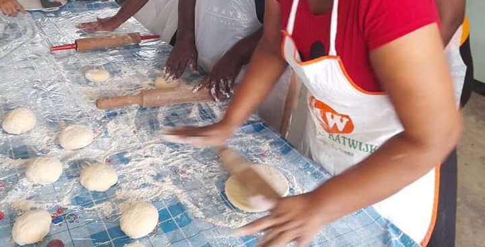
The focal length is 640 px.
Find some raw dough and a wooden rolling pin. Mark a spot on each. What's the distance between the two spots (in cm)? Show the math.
Raw dough: at (243, 195), depth ≈ 131.7 cm
Wooden rolling pin: at (156, 98), depth ≈ 162.9 cm
Offset in the image plane ≈ 30.6 cm
Depth offset = 162.9 - 131.7 = 31.2 cm
Distance = √(offset in the image plane² + depth offset²) = √(30.6² + 31.2²) = 43.7 cm
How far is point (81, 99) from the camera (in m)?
1.658
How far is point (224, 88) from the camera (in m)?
1.696
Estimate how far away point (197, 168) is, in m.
1.418
